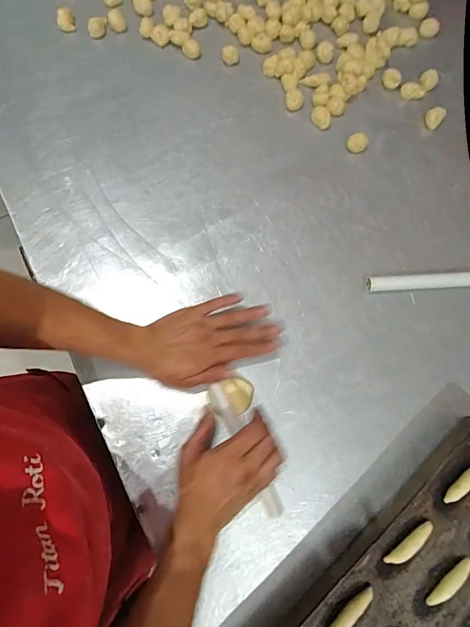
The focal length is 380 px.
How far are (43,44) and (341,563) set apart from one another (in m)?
0.956

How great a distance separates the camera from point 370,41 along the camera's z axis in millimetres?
694

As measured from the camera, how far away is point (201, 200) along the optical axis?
2.027ft

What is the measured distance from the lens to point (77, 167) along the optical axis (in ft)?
2.033

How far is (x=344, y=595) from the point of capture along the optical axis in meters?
0.484

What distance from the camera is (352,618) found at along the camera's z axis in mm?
467

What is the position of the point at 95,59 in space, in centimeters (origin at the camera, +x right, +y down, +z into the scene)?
(-24.5, -44.6, 67.2)

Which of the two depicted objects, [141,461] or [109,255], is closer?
[141,461]

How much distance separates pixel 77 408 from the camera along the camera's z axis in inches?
22.83

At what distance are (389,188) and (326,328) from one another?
0.266 metres

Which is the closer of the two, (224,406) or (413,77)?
(224,406)

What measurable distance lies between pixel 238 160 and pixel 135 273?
0.259m

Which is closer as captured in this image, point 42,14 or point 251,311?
point 251,311

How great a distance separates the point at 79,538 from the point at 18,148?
0.594m

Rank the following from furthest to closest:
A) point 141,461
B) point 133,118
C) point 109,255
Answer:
point 133,118 > point 109,255 > point 141,461

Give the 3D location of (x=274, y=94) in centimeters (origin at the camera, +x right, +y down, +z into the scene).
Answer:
(6.8, -38.2, 66.9)

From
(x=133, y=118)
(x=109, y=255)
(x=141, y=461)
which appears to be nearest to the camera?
(x=141, y=461)

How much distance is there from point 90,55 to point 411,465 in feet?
2.767

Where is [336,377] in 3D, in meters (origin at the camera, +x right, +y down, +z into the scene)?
(0.147, 0.093, 0.555)

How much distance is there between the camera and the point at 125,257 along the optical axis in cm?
58.3

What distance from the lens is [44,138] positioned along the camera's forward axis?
63.0 cm

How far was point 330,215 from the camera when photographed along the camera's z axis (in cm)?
61.5

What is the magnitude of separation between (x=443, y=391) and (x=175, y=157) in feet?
1.811
